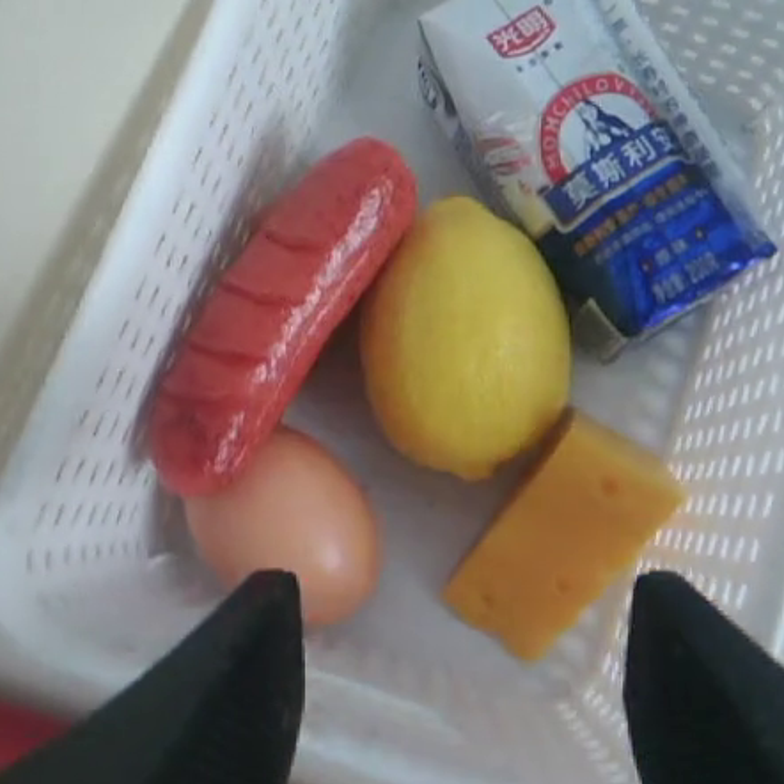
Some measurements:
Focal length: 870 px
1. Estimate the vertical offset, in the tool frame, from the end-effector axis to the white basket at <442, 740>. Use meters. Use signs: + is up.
-0.058
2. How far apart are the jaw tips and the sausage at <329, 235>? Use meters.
0.112
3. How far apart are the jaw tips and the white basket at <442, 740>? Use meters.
0.074
